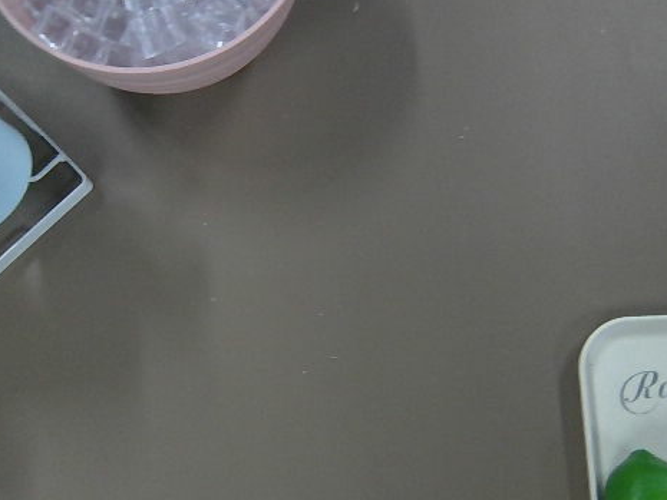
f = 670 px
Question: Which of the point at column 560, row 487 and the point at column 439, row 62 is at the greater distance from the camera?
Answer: The point at column 439, row 62.

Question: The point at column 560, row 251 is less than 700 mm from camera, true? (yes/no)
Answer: Yes.

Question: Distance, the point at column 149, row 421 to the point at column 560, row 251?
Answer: Approximately 297 mm.

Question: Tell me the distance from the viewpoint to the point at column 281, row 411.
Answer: Close to 431 mm.

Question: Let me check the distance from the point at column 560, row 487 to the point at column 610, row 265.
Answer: I get 152 mm.

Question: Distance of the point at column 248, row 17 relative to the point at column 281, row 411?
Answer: They're about 252 mm apart.

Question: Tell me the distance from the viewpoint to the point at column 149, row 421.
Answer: Estimated at 429 mm.

